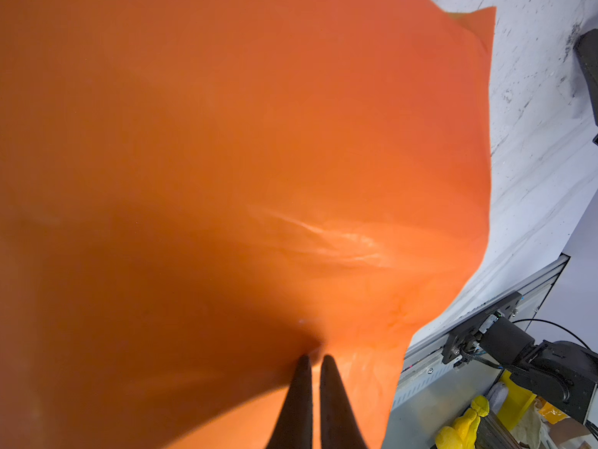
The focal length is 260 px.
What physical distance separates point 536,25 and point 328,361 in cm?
26.1

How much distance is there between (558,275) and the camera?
0.559 m

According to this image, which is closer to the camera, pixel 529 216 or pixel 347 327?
pixel 347 327

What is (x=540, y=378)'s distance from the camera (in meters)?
0.324

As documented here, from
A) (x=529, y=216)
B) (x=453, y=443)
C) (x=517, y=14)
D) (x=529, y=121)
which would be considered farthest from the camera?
(x=453, y=443)

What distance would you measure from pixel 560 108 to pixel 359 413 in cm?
33.4

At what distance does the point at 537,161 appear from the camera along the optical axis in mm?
269

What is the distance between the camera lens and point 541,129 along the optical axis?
0.244m

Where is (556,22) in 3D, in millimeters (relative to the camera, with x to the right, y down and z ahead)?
(201, -148, 185)

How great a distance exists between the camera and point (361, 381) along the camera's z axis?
0.378 ft

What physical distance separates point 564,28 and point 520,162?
109mm

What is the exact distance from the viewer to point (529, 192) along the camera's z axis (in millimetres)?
294

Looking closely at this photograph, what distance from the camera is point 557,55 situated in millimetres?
204

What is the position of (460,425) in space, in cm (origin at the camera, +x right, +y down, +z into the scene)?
(40.7, 47.1, 61.6)

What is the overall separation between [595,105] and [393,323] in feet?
0.979

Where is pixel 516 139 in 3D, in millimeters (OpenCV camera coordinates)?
(208, -76, 230)

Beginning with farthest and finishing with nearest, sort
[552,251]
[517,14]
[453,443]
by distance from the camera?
[453,443] → [552,251] → [517,14]

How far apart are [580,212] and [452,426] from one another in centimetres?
55.2

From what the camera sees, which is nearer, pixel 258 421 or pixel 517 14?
pixel 258 421

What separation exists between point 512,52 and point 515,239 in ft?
0.855

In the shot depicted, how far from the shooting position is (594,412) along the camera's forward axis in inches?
10.82

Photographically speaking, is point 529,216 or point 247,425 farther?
point 529,216

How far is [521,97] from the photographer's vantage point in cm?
20.7
